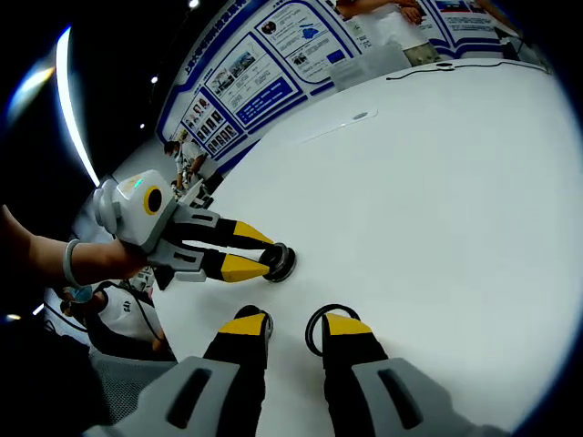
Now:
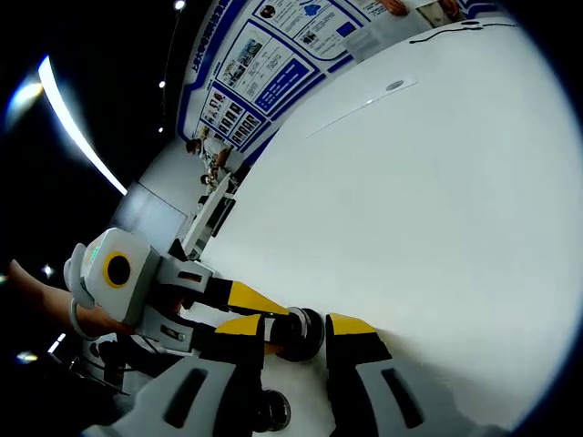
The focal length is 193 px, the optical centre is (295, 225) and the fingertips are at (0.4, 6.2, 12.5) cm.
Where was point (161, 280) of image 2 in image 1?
[177, 220]
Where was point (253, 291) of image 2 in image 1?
[252, 227]
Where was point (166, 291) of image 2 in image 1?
[179, 230]
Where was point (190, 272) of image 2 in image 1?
[202, 215]
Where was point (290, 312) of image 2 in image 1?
[276, 245]
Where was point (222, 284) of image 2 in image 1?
[229, 223]
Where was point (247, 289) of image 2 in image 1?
[247, 225]
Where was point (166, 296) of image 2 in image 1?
[178, 233]
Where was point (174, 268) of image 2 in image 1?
[188, 212]
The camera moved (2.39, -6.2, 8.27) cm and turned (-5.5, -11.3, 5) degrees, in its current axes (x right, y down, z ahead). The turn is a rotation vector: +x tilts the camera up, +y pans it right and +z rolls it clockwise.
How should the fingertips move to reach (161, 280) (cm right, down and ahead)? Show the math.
Match in image 1: (177, 220)
Lens distortion: too large to triangulate
Estimated depth ≈ 13.5 cm
Right of the camera ≈ -11.7 cm
Down from the camera ≈ 4.9 cm
Offset = (right, down, depth) - fingertips = (-11.7, 4.9, 13.5) - (0.4, 6.2, 12.5) = (-12.1, -1.3, 1.0) cm
If I closed now, would that point be between the fingertips? no
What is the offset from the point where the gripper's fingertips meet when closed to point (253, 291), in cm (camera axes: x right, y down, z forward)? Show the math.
Match in image 1: (252, 227)
Lens distortion: small
With the camera's turn undone = (252, 227) rotated by (5.5, 11.3, -5) degrees = (290, 211)
Shift in y = 211 - 291 = -80 px
Pixels from centre = 211 - 225 = -14 px
Depth = (focal length * move down - pixels from centre * move ahead) / shift = (193 * (-6.2) - (-14) * 8.27) / (-80) = (-1196.6 - (-115.78)) / (-80) = -1080.82 / (-80) = 13.5 cm
Right of the camera ≈ -3.1 cm
Down from the camera ≈ 4.9 cm
Offset = (right, down, depth) - fingertips = (-3.1, 4.9, 13.5) - (0.4, 6.2, 12.5) = (-3.5, -1.3, 1.0) cm
If I closed now, would that point be between the fingertips? maybe
